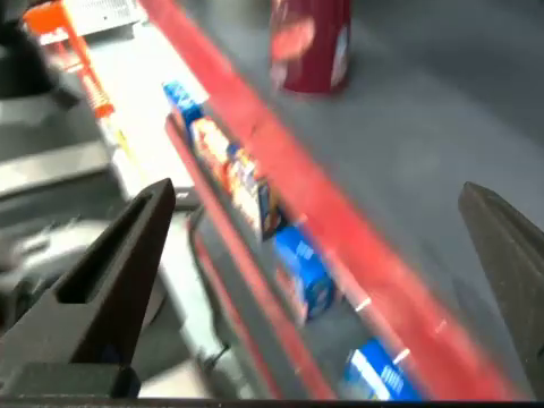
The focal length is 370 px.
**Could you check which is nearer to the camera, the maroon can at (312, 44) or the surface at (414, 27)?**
maroon can at (312, 44)

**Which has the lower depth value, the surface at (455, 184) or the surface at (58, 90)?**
surface at (455, 184)

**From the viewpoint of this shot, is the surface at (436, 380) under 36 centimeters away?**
Yes

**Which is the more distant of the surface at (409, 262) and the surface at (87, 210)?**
surface at (87, 210)

